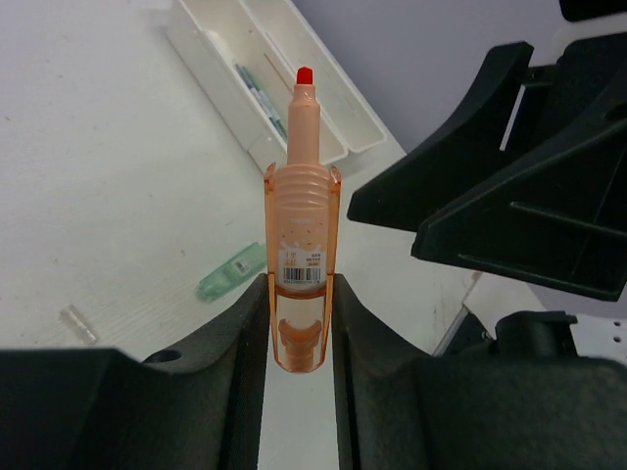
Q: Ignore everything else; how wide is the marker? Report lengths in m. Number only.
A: 0.025
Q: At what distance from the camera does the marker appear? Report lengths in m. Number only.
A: 0.132
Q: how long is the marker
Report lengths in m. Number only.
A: 0.110
